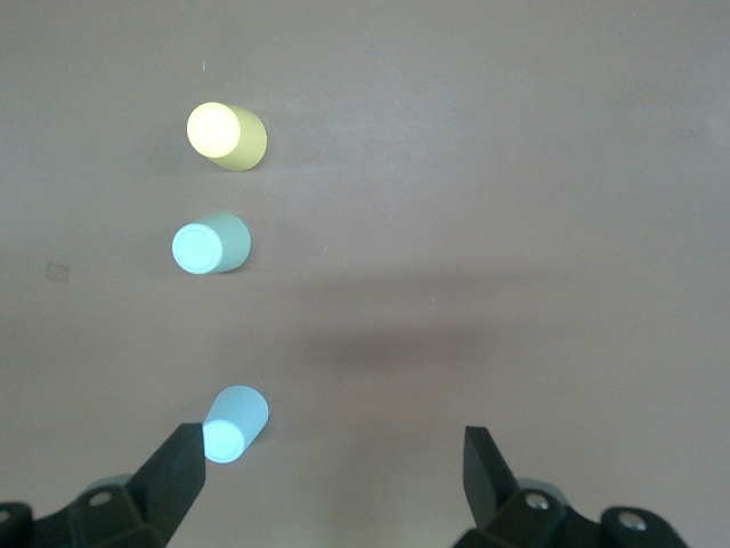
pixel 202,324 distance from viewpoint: 587 mm
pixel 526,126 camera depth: 538 mm
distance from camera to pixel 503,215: 557 mm
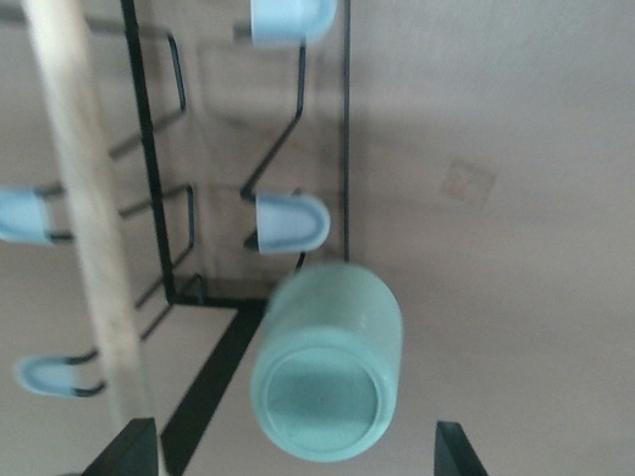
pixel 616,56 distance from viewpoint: 258 mm
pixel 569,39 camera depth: 259 mm
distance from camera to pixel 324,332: 181 mm
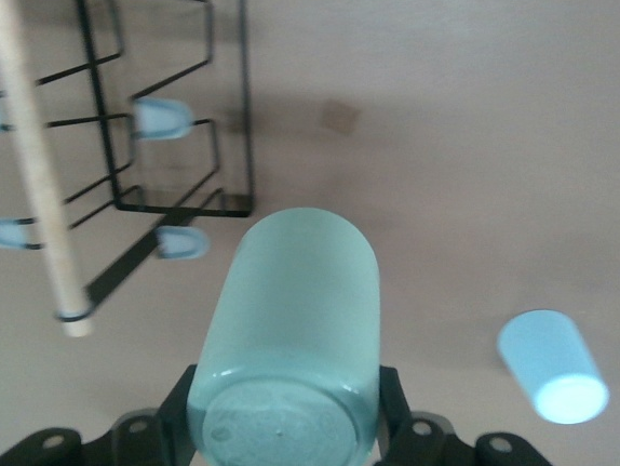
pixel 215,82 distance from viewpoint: 349 mm
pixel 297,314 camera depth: 136 mm
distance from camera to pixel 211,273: 427 mm
